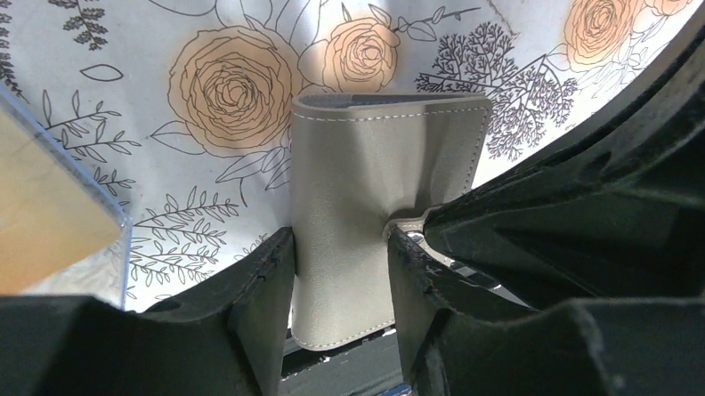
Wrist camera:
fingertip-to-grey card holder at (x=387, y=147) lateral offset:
1.6 centimeters to the right
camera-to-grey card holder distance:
12.6 centimeters
